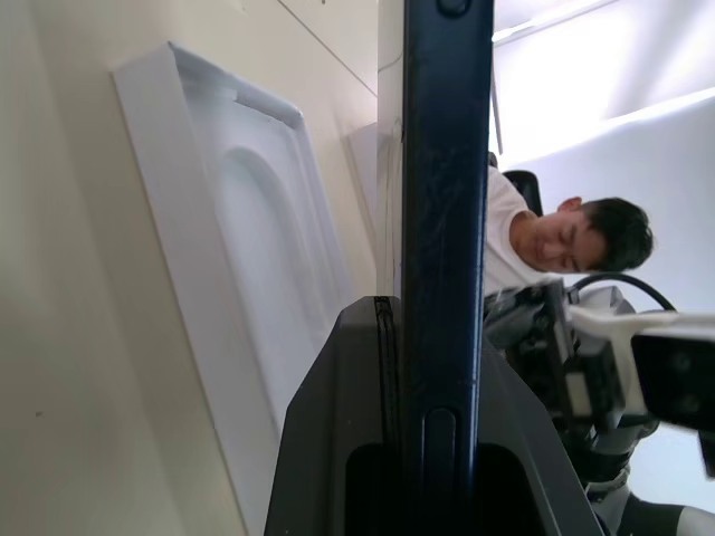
1. What is the distance between the camera and the spot at 560,303, in m? Roughly is fine. Answer in JSON.
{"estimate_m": 0.21}
2. Estimate how far the spot at 322,202 lies from the spot at 117,364 in the physical scene. [m] Roughly is fine. Answer in JSON.
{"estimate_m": 0.14}
3. Say the depth of the spot at 599,488. [m] Roughly is fine. Answer in JSON.
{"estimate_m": 0.31}
4. what depth is the spot at 621,324 at
[m] Roughly is fine. Answer in JSON.
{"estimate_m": 0.21}
